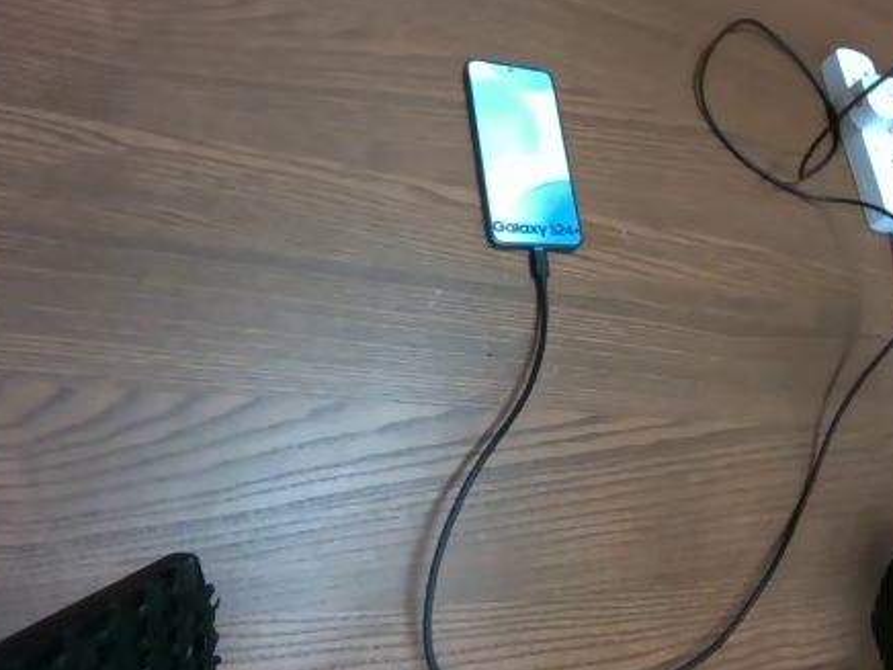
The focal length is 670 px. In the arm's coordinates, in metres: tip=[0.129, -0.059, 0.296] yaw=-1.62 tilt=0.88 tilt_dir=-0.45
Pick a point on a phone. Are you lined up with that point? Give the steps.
Phone: pixel (533, 214)
Going straight down, the gripper lands at: (280, 587)
Error right in the image ≈ 0.142 m
Error up in the image ≈ 0.261 m
Image right, in the arm's axes = (cos(yaw), sin(yaw)) = (cos(-1.62), sin(-1.62)) = (-0.049, -0.999)
Image up, in the arm's axes = (-sin(yaw), cos(yaw)) = (0.999, -0.049)
Move = error right · image right + error up · image up = 0.142 · (-0.049, -0.999) + 0.261 · (0.999, -0.049) = (0.254, -0.155) m
Goal = tip + move = (0.129, -0.059) + (0.254, -0.155) = (0.383, -0.214) m
Length of the move = √(0.254² + (-0.155)²) = 0.298 m
Lined up (within 0.02 m)? 0.298 ≥ 0.02, so no
